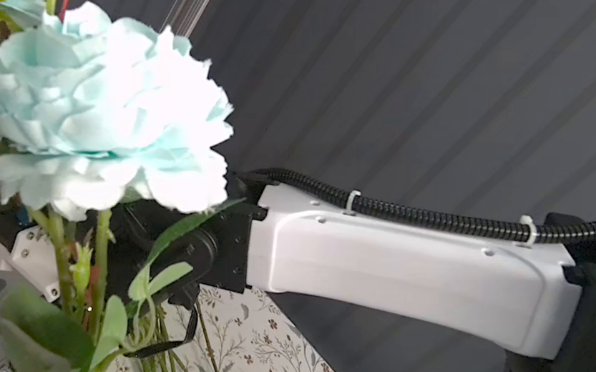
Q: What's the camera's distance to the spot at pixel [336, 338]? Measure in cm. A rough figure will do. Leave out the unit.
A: 83
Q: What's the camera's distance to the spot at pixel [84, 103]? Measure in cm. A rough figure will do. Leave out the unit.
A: 12
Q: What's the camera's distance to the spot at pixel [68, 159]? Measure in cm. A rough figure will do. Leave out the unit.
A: 12
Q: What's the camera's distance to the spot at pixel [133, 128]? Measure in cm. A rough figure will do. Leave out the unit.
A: 12
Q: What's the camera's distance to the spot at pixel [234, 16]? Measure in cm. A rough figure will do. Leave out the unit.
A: 80
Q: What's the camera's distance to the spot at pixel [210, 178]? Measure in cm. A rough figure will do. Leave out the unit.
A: 14
